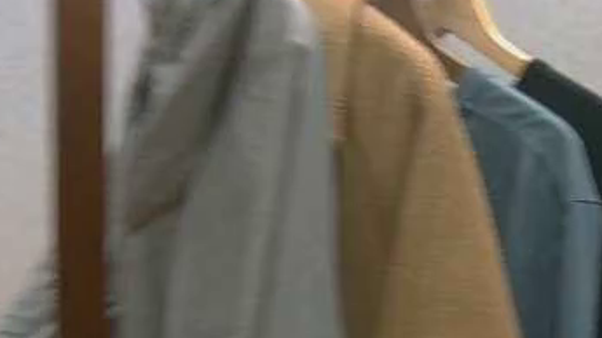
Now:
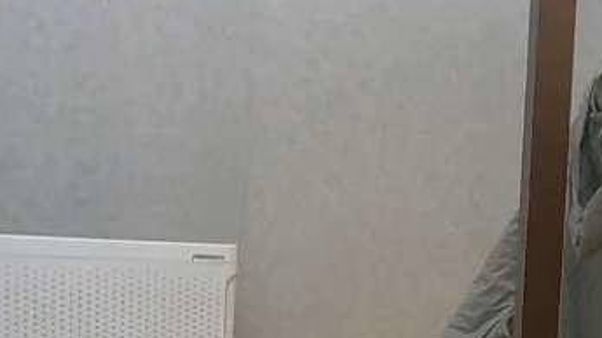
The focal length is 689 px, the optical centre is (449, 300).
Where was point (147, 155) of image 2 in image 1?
out of view
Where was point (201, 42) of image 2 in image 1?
out of view
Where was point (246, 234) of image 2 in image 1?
out of view
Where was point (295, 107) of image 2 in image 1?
out of view
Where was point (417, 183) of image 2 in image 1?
hidden
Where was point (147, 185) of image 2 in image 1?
out of view
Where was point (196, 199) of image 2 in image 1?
out of view
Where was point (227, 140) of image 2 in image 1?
out of view
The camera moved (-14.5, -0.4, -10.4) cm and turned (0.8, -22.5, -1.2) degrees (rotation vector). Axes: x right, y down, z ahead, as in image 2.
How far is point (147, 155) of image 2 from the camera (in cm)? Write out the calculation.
In image 1: out of view, so can't triangulate
Estimated depth ≈ 186.6 cm
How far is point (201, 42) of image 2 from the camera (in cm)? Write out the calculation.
In image 1: out of view, so can't triangulate
Estimated depth ≈ 189.1 cm
